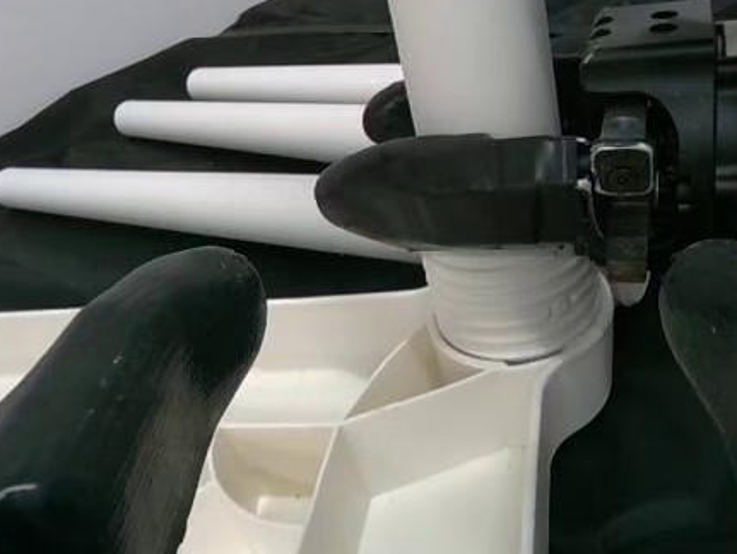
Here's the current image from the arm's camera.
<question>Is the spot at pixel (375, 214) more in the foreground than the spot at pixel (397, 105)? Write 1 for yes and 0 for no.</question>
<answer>1</answer>
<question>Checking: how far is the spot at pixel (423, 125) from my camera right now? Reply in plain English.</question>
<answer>It's roughly 7.2 inches from the lens.</answer>
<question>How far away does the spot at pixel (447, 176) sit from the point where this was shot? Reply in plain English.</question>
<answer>6.5 inches, roughly.</answer>
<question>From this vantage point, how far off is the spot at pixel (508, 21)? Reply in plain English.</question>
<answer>6.3 inches from the camera.</answer>
